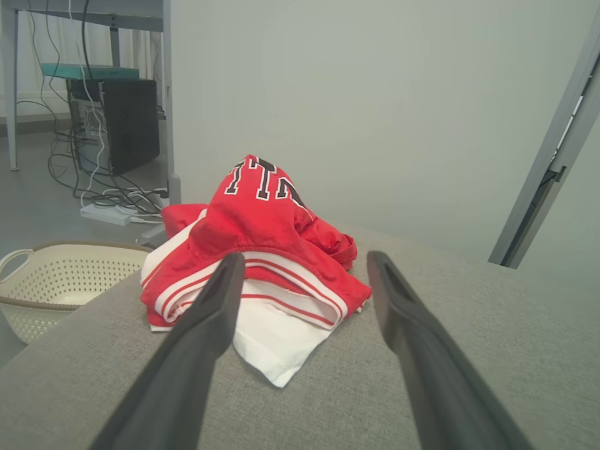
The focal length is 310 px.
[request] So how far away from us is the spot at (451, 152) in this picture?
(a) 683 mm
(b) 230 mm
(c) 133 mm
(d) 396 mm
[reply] (a)
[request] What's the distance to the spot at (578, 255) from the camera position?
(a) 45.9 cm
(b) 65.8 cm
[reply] (b)
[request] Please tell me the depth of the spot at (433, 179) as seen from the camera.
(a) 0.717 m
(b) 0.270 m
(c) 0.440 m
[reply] (a)
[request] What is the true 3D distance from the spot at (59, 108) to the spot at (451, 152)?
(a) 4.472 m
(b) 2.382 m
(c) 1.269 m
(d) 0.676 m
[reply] (b)
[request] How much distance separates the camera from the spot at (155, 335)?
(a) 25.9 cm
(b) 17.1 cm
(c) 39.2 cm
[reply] (a)
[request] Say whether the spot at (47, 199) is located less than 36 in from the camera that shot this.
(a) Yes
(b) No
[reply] (b)
